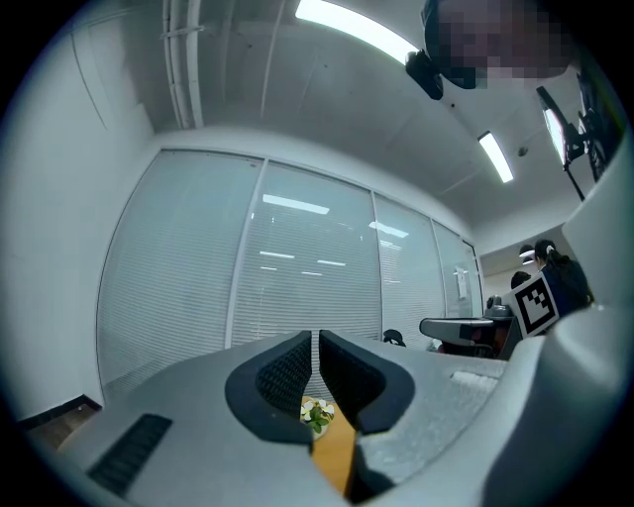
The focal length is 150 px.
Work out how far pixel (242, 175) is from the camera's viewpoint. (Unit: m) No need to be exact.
1.08
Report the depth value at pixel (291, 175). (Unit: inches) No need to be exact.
49
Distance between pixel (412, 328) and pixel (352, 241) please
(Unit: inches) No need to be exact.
40
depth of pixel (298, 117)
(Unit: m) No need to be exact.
1.56
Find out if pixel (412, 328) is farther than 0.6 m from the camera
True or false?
True.
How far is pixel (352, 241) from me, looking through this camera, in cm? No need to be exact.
123
